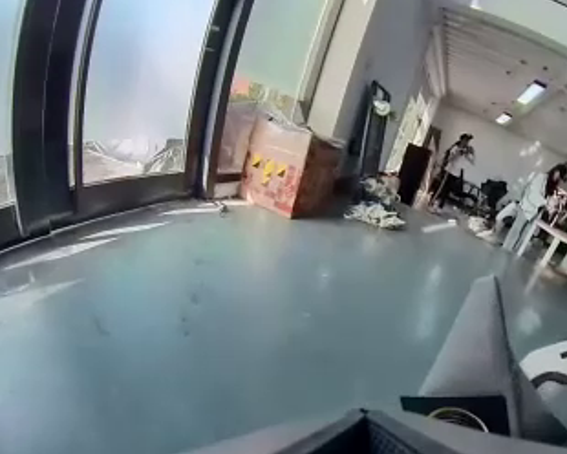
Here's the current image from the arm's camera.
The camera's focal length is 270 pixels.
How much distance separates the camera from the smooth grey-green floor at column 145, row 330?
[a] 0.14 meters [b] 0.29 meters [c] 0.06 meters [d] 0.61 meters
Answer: d
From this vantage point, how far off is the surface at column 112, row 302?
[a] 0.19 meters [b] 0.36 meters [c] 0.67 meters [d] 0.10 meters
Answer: c
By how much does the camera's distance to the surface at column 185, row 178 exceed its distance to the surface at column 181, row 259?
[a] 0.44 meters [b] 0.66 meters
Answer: a
